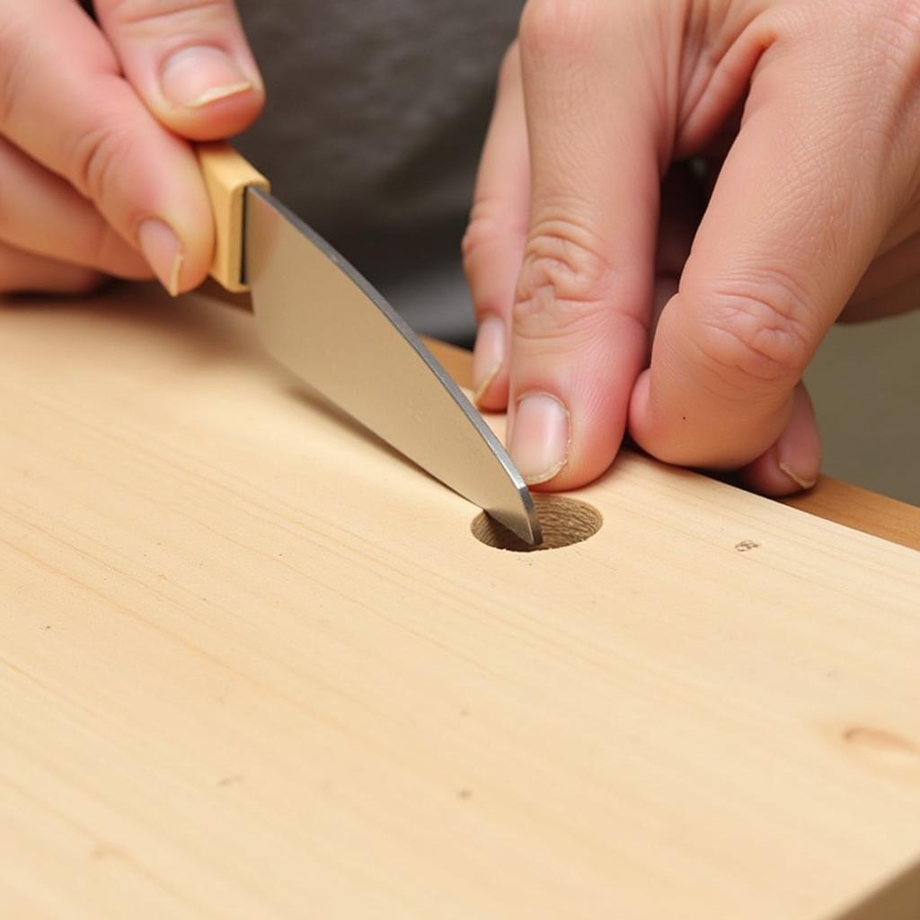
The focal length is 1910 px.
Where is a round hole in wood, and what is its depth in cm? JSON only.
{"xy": [552, 526], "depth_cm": 23.9}
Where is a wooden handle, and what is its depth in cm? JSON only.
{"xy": [228, 207], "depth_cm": 27.0}
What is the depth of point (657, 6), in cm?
25.5
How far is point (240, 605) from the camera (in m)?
0.211
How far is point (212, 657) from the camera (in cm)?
20.2
